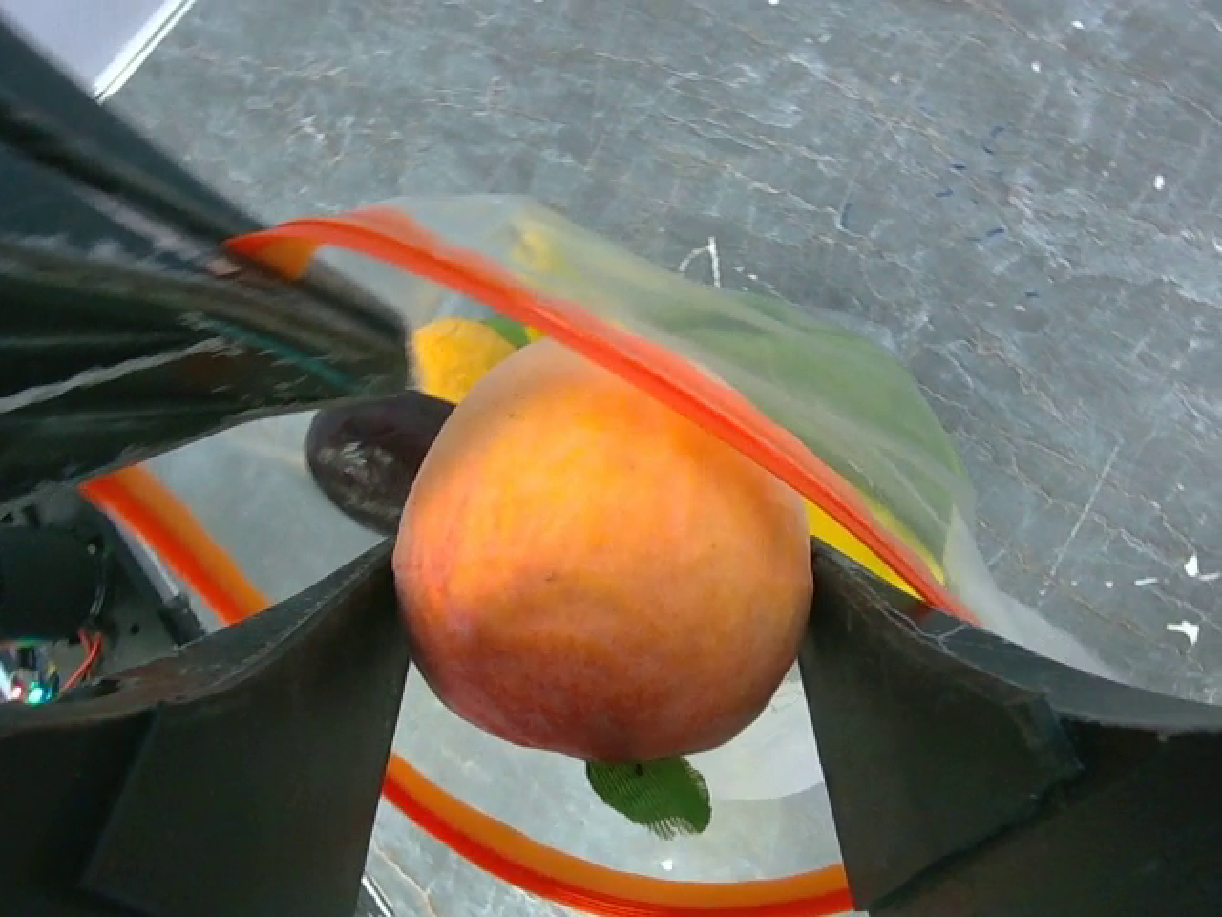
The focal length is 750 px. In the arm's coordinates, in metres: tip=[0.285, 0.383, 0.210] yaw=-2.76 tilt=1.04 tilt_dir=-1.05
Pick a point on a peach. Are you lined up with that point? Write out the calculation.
Peach: at (592, 554)
Where the gripper would land, going straight down: (601, 545)
Gap right in the picture ≈ 0.011 m
Gap up in the picture ≈ -0.002 m
Picture right, in the arm's axes = (cos(yaw), sin(yaw)) = (cos(-2.76), sin(-2.76)) = (-0.928, -0.372)
Picture up, in the arm's axes = (-sin(yaw), cos(yaw)) = (0.372, -0.928)
Move = gap right × picture right + gap up × picture up = 0.011 × (-0.928, -0.372) + (-0.002) × (0.372, -0.928) = (-0.011, -0.002) m
Target = tip + move = (0.285, 0.383) + (-0.011, -0.002) = (0.274, 0.381) m
Distance to move = √((-0.011)² + (-0.002)²) = 0.011 m
Lined up (within 0.02 m)? 0.011 < 0.02, so yes
